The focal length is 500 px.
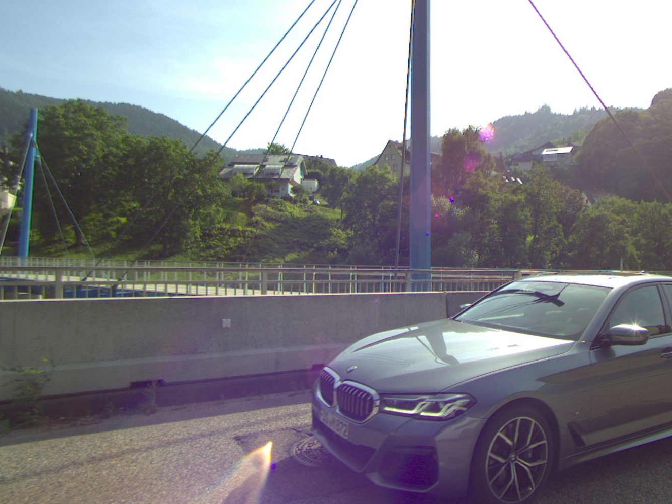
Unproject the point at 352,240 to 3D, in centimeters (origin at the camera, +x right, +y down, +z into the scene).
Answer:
(257, -164, 7239)

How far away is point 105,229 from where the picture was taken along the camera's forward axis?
72341 millimetres

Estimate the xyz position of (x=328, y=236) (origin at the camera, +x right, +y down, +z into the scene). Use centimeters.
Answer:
(-97, -233, 7735)

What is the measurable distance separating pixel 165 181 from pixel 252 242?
42.2 ft

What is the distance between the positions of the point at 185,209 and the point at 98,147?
11530 mm

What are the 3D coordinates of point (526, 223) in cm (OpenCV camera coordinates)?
(2629, -377, 6646)

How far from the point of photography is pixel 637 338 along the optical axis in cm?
365

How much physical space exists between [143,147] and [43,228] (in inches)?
605

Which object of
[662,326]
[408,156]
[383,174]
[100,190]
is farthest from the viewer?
[383,174]

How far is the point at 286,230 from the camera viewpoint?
75.5 metres

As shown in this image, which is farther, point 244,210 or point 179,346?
point 244,210

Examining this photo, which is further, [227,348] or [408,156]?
[408,156]

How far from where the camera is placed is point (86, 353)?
535 centimetres

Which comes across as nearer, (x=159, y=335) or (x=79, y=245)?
(x=159, y=335)

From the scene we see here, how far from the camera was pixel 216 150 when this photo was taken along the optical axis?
2652 inches

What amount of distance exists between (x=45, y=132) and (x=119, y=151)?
783cm

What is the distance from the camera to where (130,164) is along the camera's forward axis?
212 ft

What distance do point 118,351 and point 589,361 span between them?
15.0 feet

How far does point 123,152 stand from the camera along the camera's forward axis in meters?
65.8

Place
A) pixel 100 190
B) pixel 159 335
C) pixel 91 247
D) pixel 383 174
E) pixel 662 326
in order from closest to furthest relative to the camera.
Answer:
pixel 662 326, pixel 159 335, pixel 100 190, pixel 91 247, pixel 383 174

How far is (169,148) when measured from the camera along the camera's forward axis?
204ft

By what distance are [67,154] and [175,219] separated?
1296cm

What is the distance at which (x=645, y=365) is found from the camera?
3559mm
